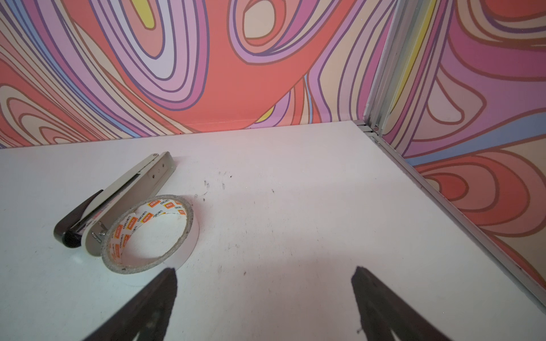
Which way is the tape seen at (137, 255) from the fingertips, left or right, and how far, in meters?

0.133 m left

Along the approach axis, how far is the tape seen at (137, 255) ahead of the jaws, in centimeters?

8.6 cm

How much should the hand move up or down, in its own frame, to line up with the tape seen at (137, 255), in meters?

0.083 m down

